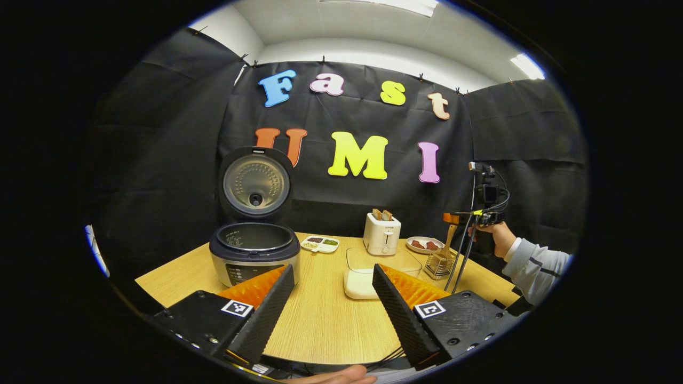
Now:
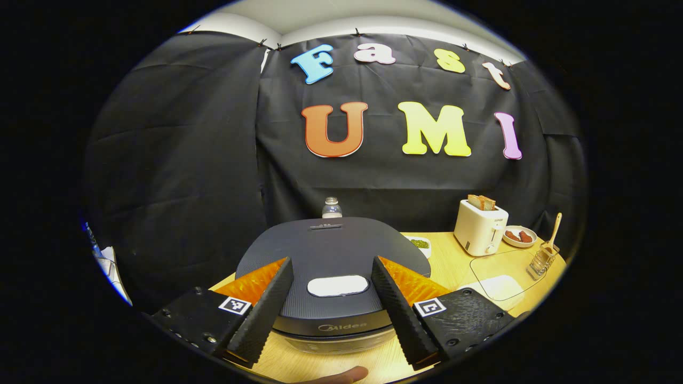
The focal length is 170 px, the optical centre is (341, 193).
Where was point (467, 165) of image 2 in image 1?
[382, 186]
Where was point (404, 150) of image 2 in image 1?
[329, 172]
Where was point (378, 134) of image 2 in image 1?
[311, 157]
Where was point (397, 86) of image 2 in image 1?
[336, 117]
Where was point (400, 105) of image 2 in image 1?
[333, 134]
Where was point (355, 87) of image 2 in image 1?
[301, 115]
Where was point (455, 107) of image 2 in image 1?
[382, 137]
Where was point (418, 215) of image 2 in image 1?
[336, 223]
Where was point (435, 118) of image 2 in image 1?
[360, 147]
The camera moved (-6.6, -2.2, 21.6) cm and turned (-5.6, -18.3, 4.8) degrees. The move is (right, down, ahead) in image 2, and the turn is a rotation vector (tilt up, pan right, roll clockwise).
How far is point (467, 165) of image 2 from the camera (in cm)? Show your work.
In image 1: (382, 186)
Lens distortion: too large to triangulate
Depth ≈ 62.7 cm
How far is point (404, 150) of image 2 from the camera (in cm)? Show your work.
In image 1: (329, 172)
Lens distortion: too large to triangulate
Depth ≈ 69.6 cm
